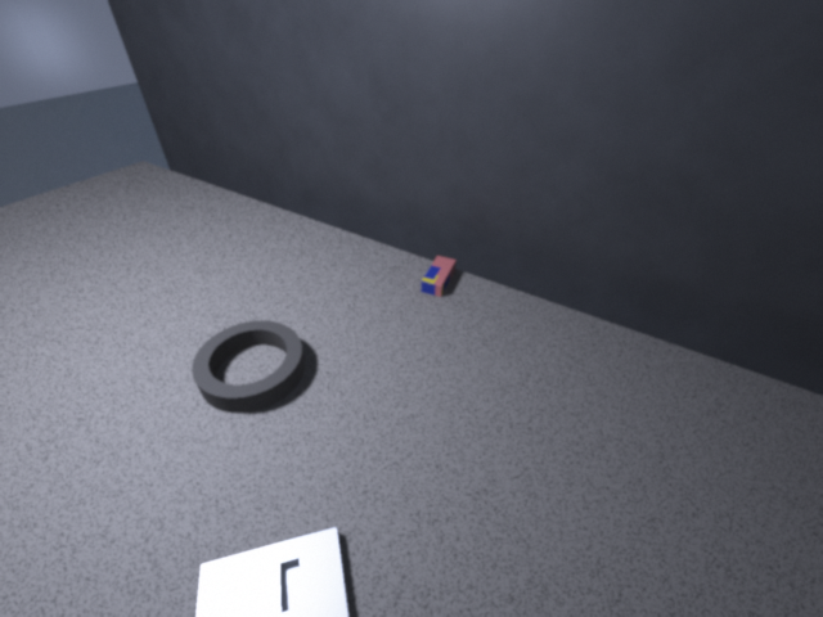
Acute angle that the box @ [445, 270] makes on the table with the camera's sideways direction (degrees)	69
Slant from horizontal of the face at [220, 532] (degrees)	0
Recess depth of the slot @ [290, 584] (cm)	0.8
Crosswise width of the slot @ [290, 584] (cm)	1.4
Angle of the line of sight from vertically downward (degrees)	50
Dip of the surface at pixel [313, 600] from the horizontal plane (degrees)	0
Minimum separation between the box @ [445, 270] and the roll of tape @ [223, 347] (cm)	17.4
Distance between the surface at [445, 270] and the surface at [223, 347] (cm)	28.6
